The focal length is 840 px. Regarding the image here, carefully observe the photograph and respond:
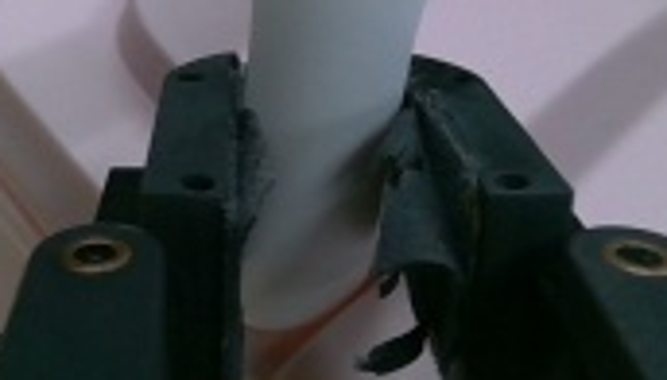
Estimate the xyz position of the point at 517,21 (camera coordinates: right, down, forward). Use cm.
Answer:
(3.9, -3.6, 18.2)

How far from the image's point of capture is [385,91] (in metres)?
0.09

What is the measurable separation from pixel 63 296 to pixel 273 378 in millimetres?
34

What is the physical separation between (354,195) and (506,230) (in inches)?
0.98

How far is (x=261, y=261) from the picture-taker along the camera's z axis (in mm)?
98

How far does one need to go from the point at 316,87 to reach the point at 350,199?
0.02 meters

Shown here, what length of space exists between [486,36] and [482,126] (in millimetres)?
90

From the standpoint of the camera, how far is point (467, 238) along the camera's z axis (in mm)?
81

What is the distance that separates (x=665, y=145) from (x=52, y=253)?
0.13 m

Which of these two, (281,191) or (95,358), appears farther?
(281,191)

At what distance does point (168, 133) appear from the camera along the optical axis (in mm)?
86

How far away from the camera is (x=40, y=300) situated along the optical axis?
0.216 feet

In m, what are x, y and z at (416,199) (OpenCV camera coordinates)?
(0.008, 0.001, 0.088)

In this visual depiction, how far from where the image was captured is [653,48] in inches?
7.48

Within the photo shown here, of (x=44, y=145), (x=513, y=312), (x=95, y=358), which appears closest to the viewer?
(x=95, y=358)

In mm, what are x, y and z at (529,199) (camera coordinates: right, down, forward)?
(17, 1, 79)

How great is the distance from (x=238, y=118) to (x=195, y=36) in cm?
4.8

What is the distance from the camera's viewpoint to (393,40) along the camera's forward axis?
8.8cm

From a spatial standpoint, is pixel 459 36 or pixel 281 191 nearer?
pixel 281 191

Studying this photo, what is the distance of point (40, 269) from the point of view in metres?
0.07

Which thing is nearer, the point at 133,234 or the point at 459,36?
the point at 133,234

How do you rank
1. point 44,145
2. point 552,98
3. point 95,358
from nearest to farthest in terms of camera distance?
point 95,358 → point 44,145 → point 552,98

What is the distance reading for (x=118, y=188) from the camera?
8.6cm
